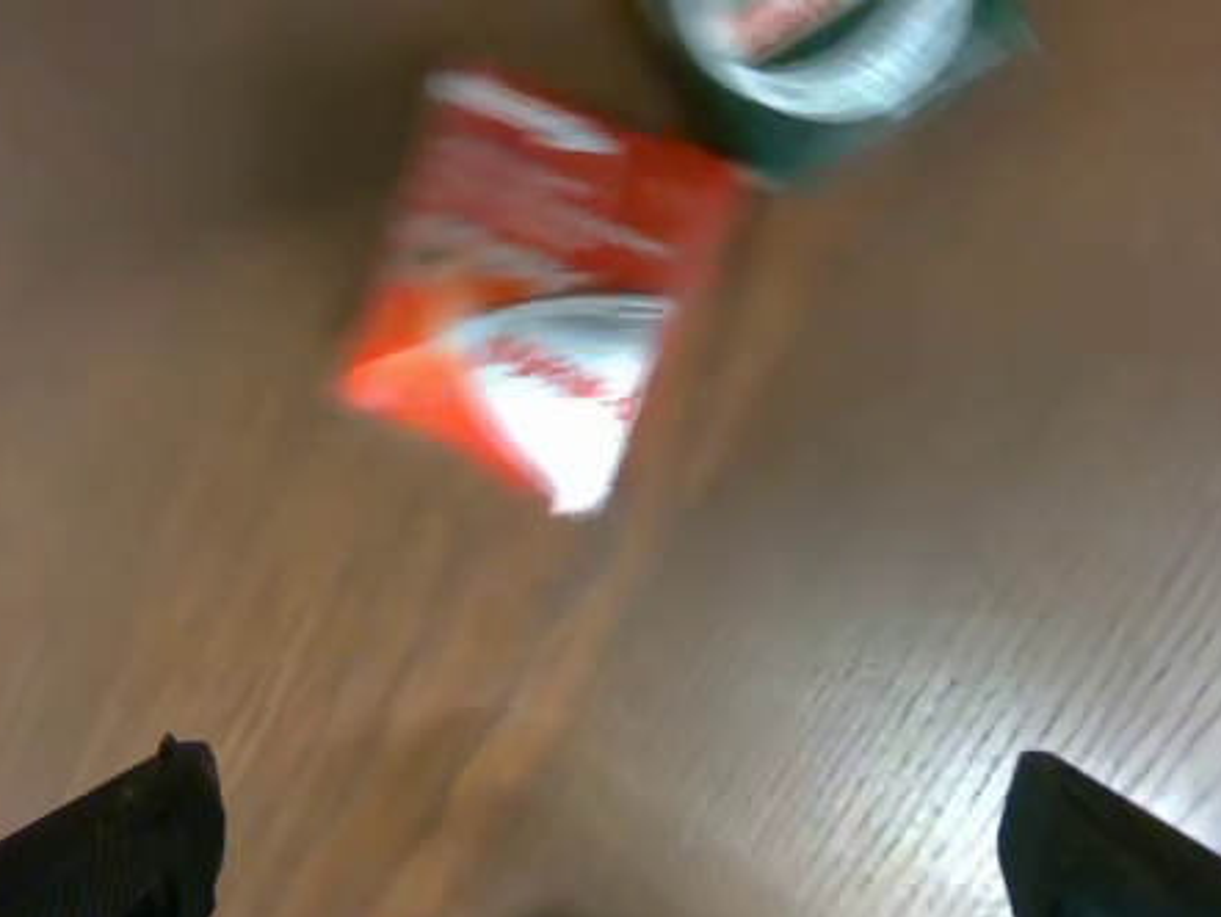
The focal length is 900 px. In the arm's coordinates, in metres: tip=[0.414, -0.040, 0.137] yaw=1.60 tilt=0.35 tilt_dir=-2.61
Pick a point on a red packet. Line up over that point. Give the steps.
Red packet: pixel (553, 238)
Spot straight below the gripper: (710, 561)
Gap right in the picture ≈ -0.033 m
Gap up in the picture ≈ 0.078 m
Picture right, in the arm's axes = (cos(yaw), sin(yaw)) = (cos(1.60), sin(1.60)) = (-0.029, 1.000)
Picture up, in the arm's axes = (-sin(yaw), cos(yaw)) = (-1.000, -0.029)
Move = gap right · picture right + gap up · picture up = -0.033 · (-0.029, 1.000) + 0.078 · (-1.000, -0.029) = (-0.077, -0.035) m
Goal = tip + move = (0.414, -0.040) + (-0.077, -0.035) = (0.337, -0.075) m
Distance to move = √((-0.077)² + (-0.035)²) = 0.085 m
Lined up already (within 0.02 m)? 0.085 ≥ 0.02, so no
